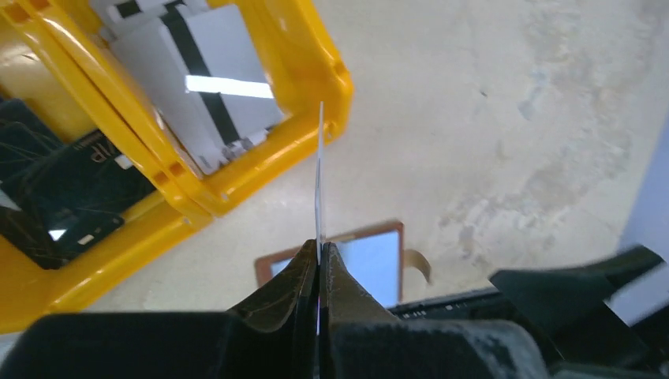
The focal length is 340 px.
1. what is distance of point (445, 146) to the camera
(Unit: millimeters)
367
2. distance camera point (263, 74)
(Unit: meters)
0.248
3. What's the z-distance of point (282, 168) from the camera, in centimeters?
25.3
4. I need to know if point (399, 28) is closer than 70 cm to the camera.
yes
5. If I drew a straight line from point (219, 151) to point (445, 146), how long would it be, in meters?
0.235
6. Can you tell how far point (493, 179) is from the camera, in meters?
0.416
